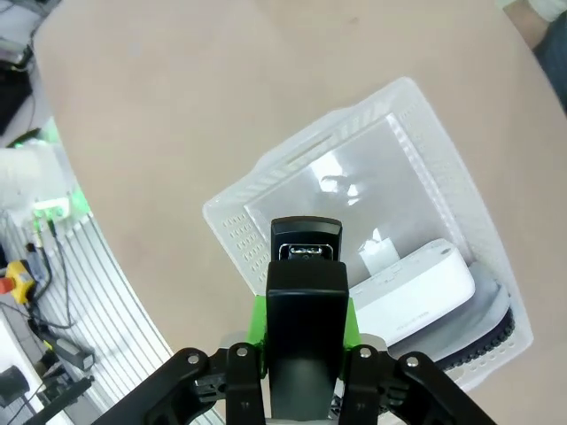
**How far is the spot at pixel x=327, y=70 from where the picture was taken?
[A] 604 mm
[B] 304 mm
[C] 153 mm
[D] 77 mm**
[B]

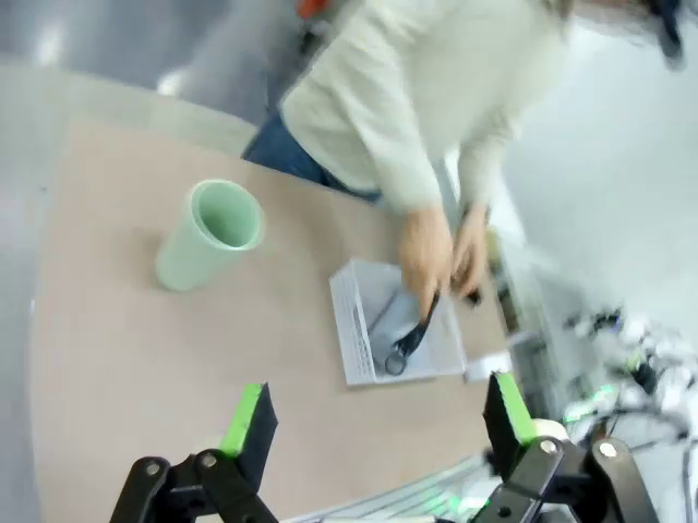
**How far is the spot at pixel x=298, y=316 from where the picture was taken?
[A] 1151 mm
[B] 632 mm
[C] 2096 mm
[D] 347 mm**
[B]

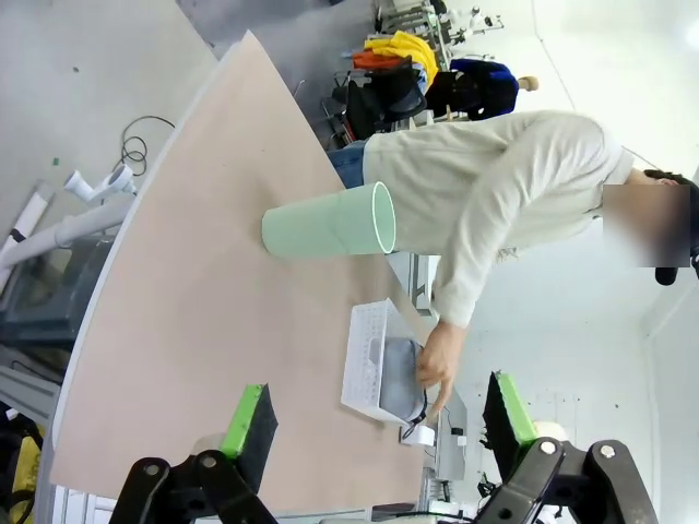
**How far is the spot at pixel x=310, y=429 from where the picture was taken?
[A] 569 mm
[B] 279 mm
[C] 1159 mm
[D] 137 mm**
[A]

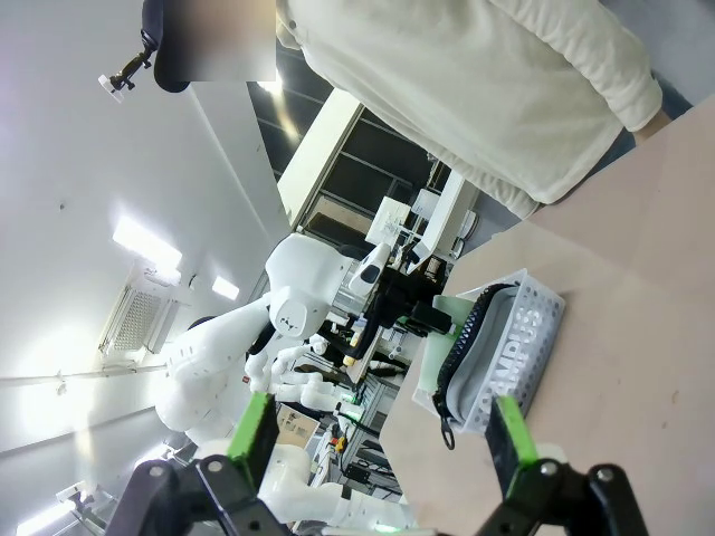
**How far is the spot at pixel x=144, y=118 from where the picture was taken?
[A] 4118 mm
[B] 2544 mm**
[B]

